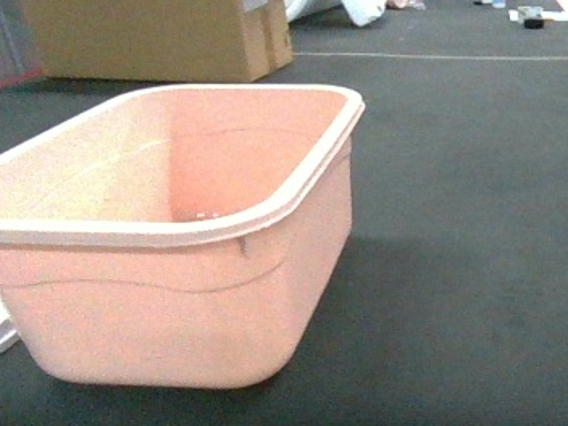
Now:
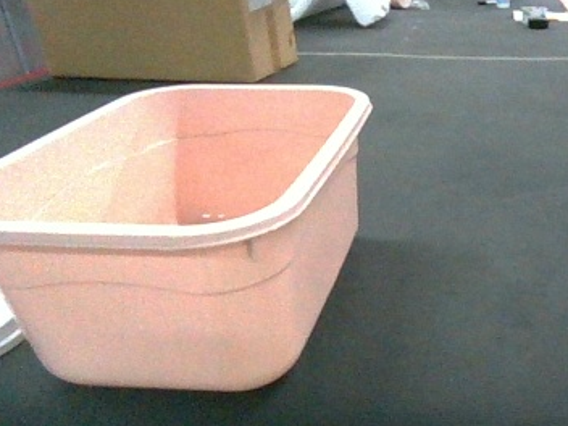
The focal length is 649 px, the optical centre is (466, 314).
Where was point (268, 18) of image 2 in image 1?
[263, 18]
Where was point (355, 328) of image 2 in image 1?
[350, 327]
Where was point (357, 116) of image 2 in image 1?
[349, 115]
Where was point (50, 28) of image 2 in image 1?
[45, 28]
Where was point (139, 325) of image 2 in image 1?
[133, 324]
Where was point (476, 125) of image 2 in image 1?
[472, 124]
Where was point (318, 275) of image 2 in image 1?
[313, 274]
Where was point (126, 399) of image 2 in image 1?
[121, 399]
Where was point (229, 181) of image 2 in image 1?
[224, 181]
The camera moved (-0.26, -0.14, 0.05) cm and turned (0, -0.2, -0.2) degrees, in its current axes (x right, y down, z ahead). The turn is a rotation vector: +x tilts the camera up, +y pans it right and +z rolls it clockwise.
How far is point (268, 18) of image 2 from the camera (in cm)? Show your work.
Match in image 1: (263, 18)
Lens distortion: small
Corrected for the turn = (263, 18) rotated by (0, 0.2, 0.2) degrees = (267, 18)
Shift in x = 267 − 268 = -1 px, too small to triangulate
Depth ≈ 137.4 cm
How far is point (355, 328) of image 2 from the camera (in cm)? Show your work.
Match in image 1: (350, 327)
Lens distortion: small
Corrected for the turn = (350, 327) rotated by (0, 0.2, 0.2) degrees = (352, 327)
Shift in x = 352 − 355 = -3 px, too small to triangulate
Depth ≈ 54.7 cm
